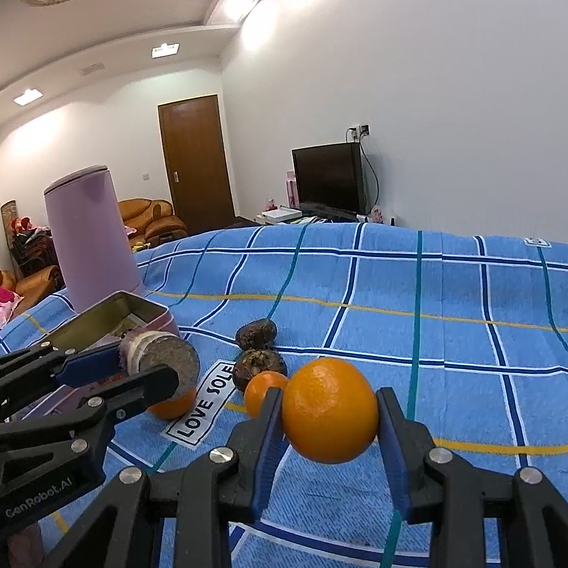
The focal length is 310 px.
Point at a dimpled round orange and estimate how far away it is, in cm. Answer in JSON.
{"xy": [330, 418], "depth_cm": 9.7}
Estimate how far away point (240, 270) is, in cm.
39.8
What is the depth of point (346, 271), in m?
0.36
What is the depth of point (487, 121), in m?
0.99
